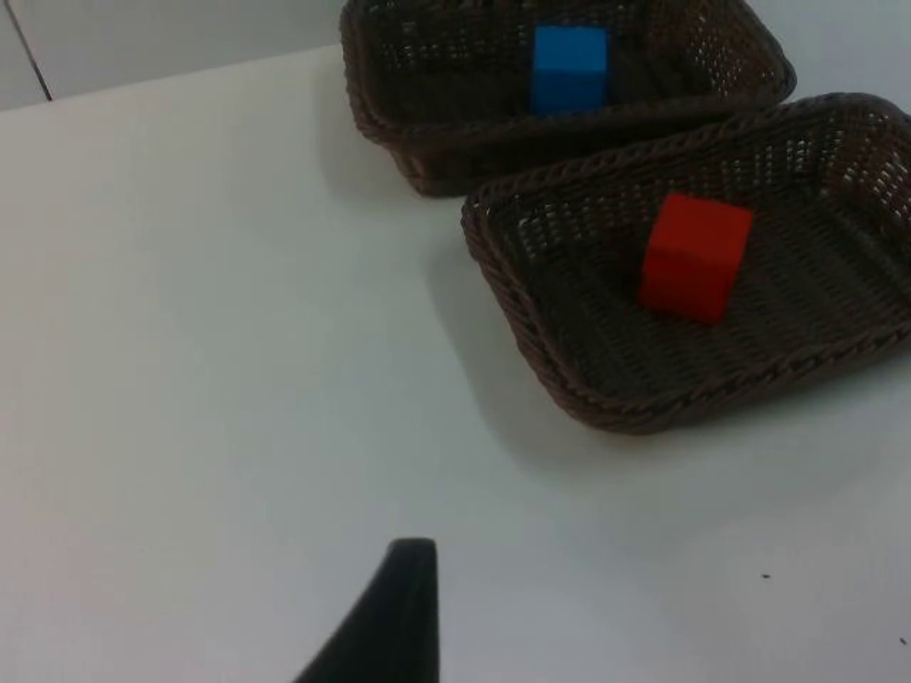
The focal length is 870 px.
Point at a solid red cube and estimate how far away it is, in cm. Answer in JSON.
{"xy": [698, 242], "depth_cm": 48.3}
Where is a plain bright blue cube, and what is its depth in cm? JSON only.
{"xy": [571, 53], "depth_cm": 59.9}
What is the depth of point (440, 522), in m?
0.447
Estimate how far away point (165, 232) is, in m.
0.598
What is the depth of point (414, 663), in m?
0.083
